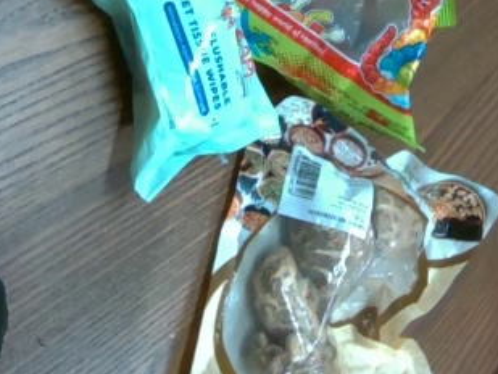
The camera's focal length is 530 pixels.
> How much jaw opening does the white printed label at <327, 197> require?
Something like 3 cm.
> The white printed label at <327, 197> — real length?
5 cm or so.
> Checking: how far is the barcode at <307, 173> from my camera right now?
Roughly 28 cm from the viewpoint.
